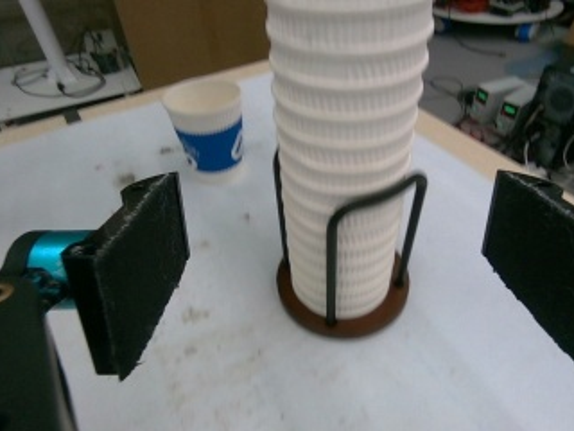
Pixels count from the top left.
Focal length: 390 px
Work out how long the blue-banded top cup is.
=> Approx. 10.2 cm.
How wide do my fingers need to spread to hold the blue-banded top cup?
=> Approx. 6.3 cm.
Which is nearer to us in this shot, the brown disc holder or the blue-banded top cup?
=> The brown disc holder.
